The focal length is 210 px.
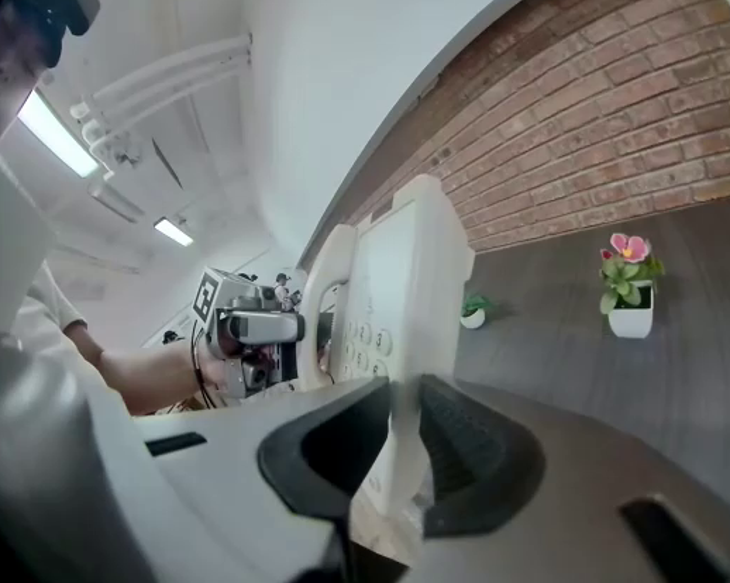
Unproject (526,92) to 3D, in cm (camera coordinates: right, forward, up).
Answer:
(41.9, 33.1, 55.3)

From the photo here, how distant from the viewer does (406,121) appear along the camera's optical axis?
2.313 feet

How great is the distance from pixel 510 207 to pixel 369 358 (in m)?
0.774

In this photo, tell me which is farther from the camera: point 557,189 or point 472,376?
point 557,189

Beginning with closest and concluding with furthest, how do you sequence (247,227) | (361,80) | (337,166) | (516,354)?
1. (516,354)
2. (361,80)
3. (337,166)
4. (247,227)

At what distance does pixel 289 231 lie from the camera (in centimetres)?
291.5

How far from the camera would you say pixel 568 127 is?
0.306 m

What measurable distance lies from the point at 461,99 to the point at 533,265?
0.594 m

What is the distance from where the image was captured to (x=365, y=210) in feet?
4.513

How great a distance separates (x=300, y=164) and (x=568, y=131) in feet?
5.068

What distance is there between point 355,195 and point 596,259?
52.11 inches

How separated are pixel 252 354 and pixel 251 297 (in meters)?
0.071

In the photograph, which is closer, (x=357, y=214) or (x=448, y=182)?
(x=448, y=182)

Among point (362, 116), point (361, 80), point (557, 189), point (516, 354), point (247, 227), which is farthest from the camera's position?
point (247, 227)

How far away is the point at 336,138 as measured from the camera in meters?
0.916

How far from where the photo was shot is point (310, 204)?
1710mm

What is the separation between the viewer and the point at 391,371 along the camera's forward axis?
0.367ft

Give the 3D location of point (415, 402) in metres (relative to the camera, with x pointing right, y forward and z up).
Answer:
(0.025, 0.107, -0.061)

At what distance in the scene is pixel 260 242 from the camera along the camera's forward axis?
4.347 meters

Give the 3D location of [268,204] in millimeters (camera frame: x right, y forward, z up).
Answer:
(-1517, 3060, 1295)

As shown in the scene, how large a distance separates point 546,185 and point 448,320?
0.700 metres

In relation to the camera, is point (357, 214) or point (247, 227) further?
point (247, 227)

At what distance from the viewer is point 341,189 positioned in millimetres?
1255
